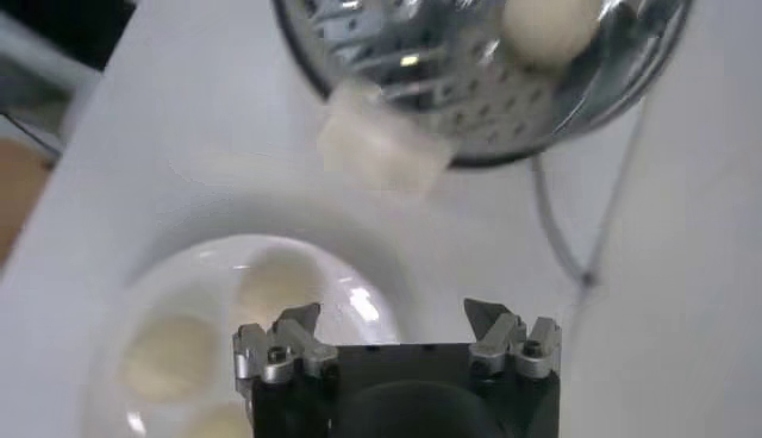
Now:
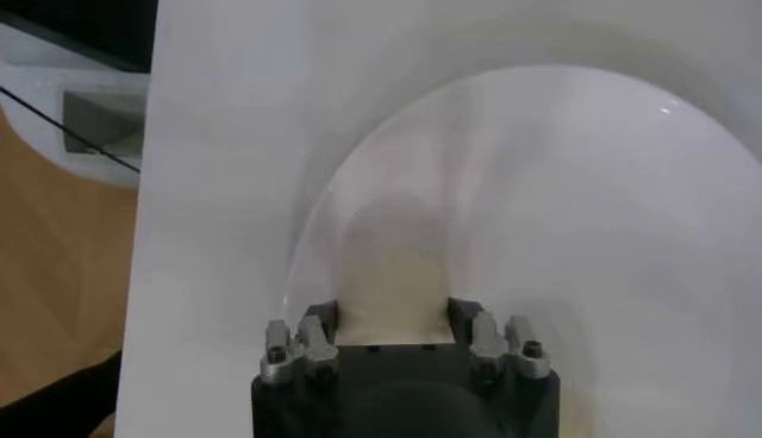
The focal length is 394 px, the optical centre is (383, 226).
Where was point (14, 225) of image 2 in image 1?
out of view
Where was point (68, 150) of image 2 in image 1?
out of view
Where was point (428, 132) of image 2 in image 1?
[221, 258]
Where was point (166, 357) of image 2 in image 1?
out of view
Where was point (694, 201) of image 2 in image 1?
[365, 340]
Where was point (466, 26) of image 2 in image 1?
[277, 196]
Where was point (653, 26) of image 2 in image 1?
[385, 232]
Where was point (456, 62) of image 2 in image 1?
[263, 215]
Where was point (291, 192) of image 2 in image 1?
[130, 261]
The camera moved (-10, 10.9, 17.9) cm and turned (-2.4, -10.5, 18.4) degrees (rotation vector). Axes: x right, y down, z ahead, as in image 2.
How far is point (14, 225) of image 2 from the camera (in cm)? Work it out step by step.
In image 1: out of view, so can't triangulate
Depth: about 99.1 cm
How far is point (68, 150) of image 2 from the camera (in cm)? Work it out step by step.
In image 1: out of view, so can't triangulate
Depth: about 79.1 cm
